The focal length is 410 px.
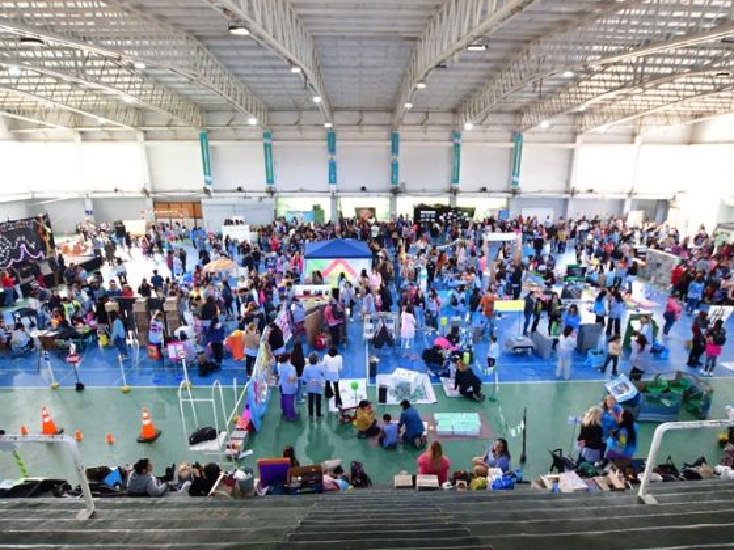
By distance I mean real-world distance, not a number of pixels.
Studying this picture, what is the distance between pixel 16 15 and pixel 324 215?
21.6 metres

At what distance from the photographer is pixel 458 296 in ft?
43.6

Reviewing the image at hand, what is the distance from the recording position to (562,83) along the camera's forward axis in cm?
2075

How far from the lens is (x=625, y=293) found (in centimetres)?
1471

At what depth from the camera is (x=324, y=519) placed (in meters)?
3.77

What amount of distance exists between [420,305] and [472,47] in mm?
7963

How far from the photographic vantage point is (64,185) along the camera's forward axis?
31.0 meters

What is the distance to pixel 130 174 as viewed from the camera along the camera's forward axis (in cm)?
3124

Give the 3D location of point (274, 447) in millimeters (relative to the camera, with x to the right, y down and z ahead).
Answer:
(-1727, 3241, 7787)

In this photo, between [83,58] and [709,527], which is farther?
[83,58]

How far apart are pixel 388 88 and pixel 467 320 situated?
15.9 m

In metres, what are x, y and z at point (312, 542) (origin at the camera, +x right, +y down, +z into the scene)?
(-0.38, 1.89, 2.91)

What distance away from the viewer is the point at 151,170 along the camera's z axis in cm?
3108

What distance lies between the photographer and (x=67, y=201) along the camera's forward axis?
1276 inches

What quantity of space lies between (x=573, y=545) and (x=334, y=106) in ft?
97.9

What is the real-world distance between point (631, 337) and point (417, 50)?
12.9 m

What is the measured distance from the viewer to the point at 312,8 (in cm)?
1282

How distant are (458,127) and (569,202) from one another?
1113cm

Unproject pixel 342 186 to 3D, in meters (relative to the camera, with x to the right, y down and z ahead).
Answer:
(-1.80, -6.72, 31.31)

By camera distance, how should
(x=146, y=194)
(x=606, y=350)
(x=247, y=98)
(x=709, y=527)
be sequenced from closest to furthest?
(x=709, y=527) → (x=606, y=350) → (x=247, y=98) → (x=146, y=194)

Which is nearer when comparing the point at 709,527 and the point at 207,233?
the point at 709,527

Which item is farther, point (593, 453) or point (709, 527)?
point (593, 453)

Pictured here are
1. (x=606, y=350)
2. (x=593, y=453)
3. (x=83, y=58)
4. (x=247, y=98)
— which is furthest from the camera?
(x=247, y=98)
